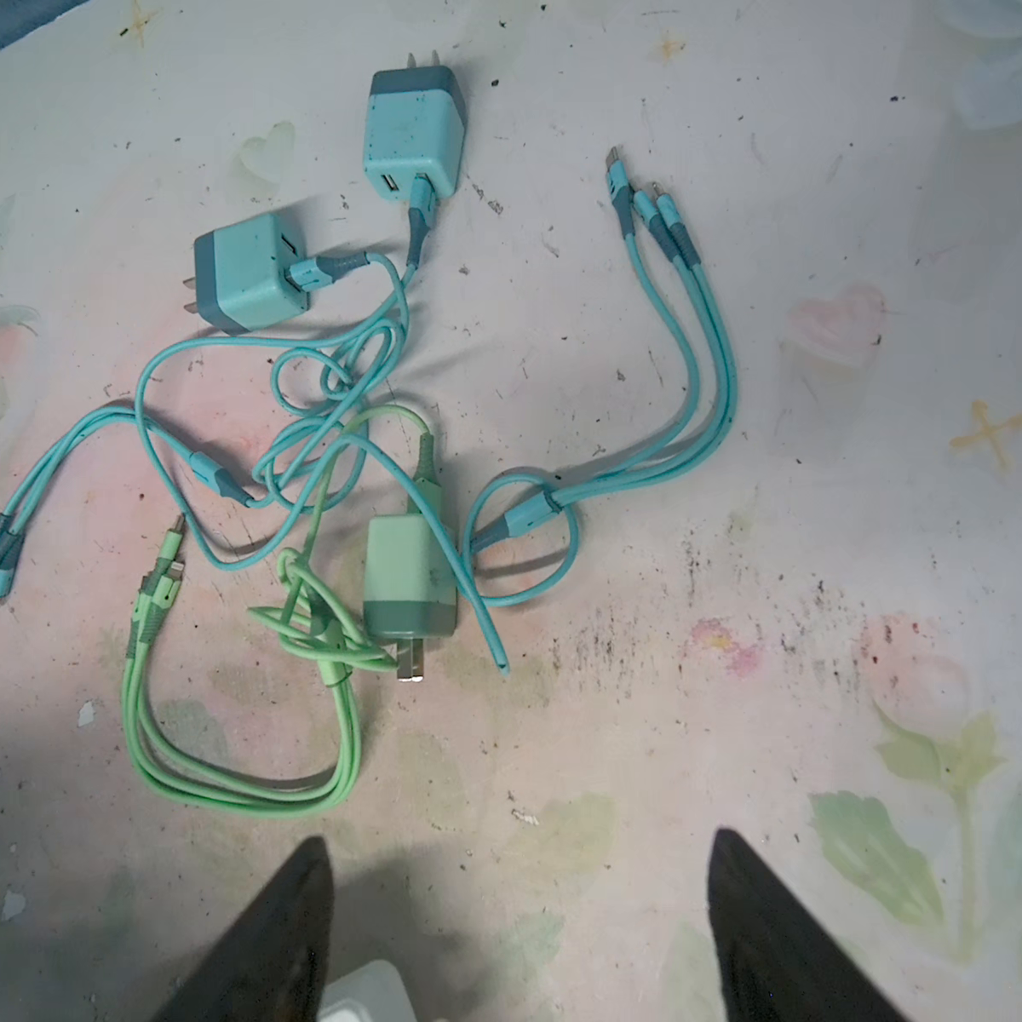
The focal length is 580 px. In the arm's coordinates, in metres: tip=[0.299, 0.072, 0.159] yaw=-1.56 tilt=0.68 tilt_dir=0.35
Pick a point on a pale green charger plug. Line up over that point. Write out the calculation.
Pale green charger plug: at (410, 590)
Where the gripper would land: (599, 726)
Gap right in the picture ≈ -0.064 m
Gap up in the picture ≈ 0.050 m
Picture right, in the arm's axes = (cos(yaw), sin(yaw)) = (cos(-1.56), sin(-1.56)) = (0.011, -1.000)
Picture up, in the arm's axes = (-sin(yaw), cos(yaw)) = (1.000, 0.011)
Move = gap right × picture right + gap up × picture up = -0.064 × (0.011, -1.000) + 0.050 × (1.000, 0.011) = (0.049, 0.065) m
New position = tip + move = (0.299, 0.072) + (0.049, 0.065) = (0.348, 0.137) m
Distance to move = √(0.049² + 0.065²) = 0.081 m
Lined up before the move (within 0.02 m)? 0.081 ≥ 0.02, so no
